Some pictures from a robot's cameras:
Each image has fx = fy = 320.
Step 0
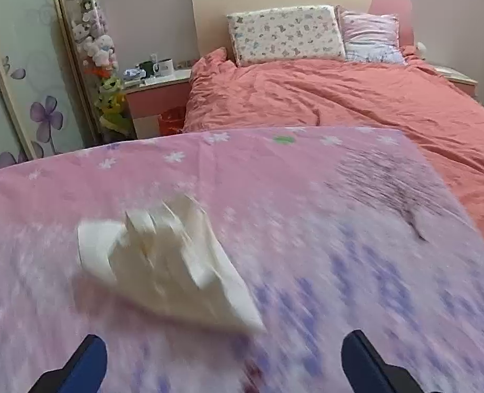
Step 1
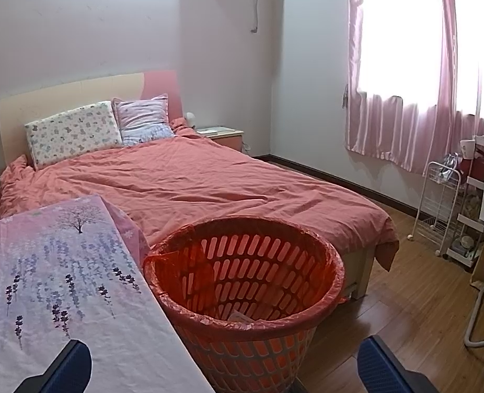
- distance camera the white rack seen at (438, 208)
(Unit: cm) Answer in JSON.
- {"estimate_cm": 206}
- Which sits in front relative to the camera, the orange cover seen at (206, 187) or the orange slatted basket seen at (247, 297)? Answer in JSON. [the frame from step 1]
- {"estimate": "orange slatted basket"}
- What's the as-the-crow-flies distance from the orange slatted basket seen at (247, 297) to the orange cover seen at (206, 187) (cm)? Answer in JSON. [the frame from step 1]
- {"estimate_cm": 90}
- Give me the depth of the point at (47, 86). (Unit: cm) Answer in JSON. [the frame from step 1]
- {"estimate_cm": 204}
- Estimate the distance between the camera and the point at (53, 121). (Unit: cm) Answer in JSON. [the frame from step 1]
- {"estimate_cm": 197}
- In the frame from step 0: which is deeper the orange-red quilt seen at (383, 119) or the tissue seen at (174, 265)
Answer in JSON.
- {"estimate": "orange-red quilt"}
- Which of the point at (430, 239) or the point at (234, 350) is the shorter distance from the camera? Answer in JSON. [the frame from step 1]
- {"estimate": "point at (234, 350)"}
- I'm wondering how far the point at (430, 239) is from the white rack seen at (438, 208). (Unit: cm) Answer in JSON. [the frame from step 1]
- {"estimate_cm": 29}
